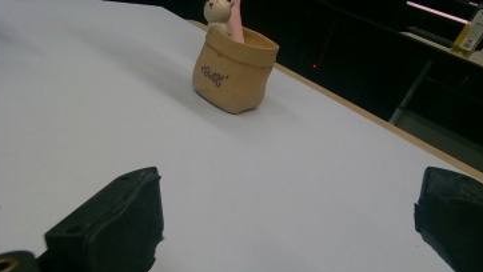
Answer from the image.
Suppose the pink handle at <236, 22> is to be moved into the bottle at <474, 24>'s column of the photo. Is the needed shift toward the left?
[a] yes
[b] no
[b]
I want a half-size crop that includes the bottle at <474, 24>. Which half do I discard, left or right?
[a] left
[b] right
[a]
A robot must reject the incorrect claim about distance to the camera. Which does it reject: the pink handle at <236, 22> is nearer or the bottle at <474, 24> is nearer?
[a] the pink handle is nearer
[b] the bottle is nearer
[b]
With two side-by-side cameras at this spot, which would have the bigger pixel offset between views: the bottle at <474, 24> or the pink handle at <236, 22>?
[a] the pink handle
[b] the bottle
[a]
